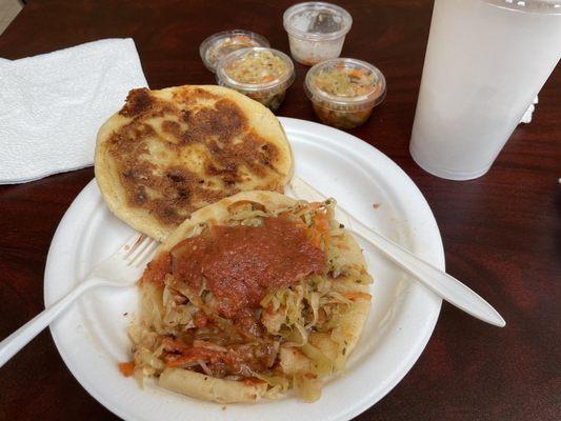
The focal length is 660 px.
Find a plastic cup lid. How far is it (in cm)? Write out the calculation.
Location: (227, 45)
Opposite edges: (200, 54), (261, 35)
Size in the image = √((261 - 200)² + (54 - 35)²) = 64 px
Real size ≈ 5.7 cm
Depth = focal length · real size / size in the image = 660 · 5.7 / 64 = 58.8 cm
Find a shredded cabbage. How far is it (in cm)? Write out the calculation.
Location: (279, 313)
Opposite edges: (134, 348), (369, 281)
Size in the image = √((369 - 134)² + (348 - 281)²) = 244 px
Real size ≈ 14.3 cm
Depth = focal length · real size / size in the image = 660 · 14.3 / 244 = 38.7 cm
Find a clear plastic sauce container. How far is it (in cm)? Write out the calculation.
Location: (344, 91)
Opposite edges: (306, 93), (384, 89)
Size in the image = √((384 - 306)² + (93 - 89)²) = 78 px
Real size ≈ 6.1 cm
Depth = focal length · real size / size in the image = 660 · 6.1 / 78 = 51.6 cm
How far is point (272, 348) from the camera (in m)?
0.375
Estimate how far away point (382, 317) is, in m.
0.392
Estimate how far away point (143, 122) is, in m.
0.466
